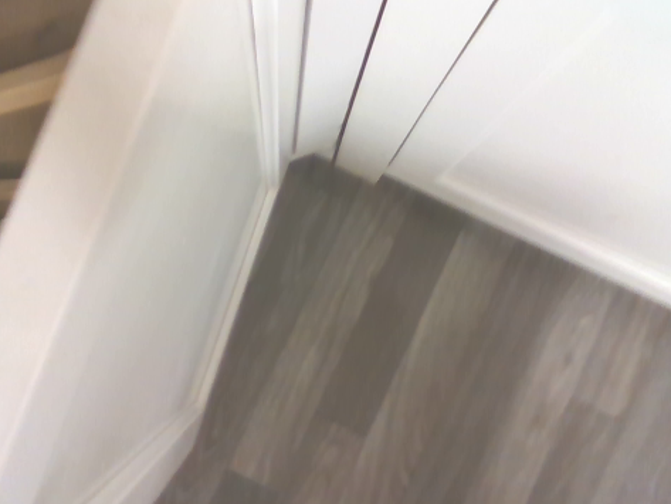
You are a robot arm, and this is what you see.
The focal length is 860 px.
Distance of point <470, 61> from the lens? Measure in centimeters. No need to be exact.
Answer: roughly 54cm
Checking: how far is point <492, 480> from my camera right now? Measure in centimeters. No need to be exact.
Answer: roughly 96cm
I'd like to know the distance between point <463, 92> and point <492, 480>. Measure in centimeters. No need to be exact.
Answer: roughly 52cm
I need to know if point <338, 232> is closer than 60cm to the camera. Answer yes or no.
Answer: no
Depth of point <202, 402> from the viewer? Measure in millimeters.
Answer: roughly 838mm
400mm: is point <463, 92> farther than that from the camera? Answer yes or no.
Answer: yes
